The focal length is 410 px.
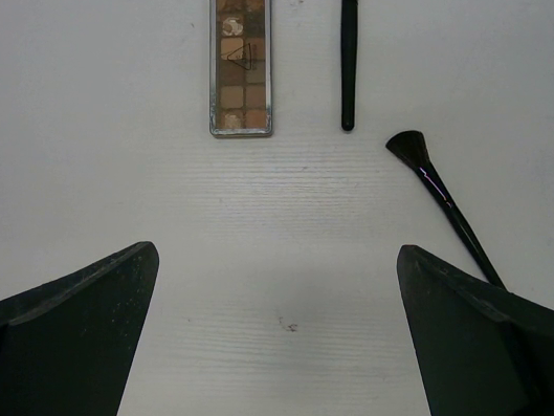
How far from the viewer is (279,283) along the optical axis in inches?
13.07

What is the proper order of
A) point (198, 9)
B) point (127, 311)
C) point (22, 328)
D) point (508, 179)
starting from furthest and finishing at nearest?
point (198, 9) > point (508, 179) > point (127, 311) > point (22, 328)

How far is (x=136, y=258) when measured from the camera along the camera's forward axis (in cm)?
13.3

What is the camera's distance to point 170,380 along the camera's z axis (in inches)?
13.14

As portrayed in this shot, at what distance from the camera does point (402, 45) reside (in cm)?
33.7

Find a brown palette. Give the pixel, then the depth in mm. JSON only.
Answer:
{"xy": [241, 60], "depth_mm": 339}

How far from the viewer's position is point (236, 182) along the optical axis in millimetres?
340

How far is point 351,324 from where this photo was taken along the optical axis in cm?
32.6

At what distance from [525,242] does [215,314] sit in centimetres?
25.7

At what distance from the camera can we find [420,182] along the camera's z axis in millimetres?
328

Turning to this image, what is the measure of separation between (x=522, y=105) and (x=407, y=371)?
0.773 feet

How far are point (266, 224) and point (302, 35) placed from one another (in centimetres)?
16.3

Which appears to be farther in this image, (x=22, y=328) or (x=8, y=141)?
(x=8, y=141)

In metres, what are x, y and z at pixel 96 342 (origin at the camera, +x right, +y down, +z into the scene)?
(-0.046, 0.034, 0.106)

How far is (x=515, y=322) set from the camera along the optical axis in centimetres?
7.6

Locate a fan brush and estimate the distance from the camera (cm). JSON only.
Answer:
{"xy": [350, 41], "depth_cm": 33.2}

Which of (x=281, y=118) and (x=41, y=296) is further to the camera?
(x=281, y=118)

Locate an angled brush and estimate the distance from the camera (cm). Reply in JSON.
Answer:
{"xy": [443, 203], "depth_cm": 32.1}

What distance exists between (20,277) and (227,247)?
178mm

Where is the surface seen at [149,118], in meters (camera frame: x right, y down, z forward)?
(-0.108, -0.075, 0.349)
